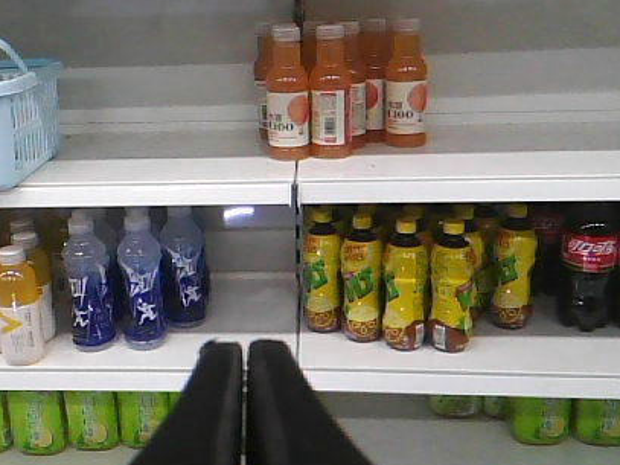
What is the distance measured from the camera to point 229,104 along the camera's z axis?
134.6 centimetres

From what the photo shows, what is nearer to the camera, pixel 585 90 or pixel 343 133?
pixel 343 133

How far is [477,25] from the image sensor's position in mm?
1301

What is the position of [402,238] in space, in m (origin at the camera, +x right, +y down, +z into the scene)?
(0.137, 0.009, 1.141)

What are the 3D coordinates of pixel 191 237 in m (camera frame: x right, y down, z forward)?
(-0.197, 0.008, 1.233)

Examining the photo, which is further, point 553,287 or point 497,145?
point 553,287

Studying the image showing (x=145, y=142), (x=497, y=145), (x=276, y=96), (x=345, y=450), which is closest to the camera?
(x=345, y=450)

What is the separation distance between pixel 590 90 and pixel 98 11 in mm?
859

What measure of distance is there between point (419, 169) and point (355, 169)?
0.088m

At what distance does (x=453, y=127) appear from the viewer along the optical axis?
1.327m

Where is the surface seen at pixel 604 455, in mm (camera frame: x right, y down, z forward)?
(497, 379, 1360)

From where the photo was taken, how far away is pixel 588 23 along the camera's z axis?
129.3 cm

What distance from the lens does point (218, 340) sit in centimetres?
122.2

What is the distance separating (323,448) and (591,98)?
135.6 centimetres

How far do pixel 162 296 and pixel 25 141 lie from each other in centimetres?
33.0

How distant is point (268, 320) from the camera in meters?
1.285

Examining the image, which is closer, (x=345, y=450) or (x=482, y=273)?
(x=345, y=450)

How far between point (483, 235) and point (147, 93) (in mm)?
634

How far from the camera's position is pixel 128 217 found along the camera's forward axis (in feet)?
3.740

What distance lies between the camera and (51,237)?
4.062 ft

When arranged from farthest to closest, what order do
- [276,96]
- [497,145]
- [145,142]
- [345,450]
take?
[145,142] > [497,145] > [276,96] > [345,450]

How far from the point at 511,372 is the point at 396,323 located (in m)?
0.174

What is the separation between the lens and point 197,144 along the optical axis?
1.255 meters
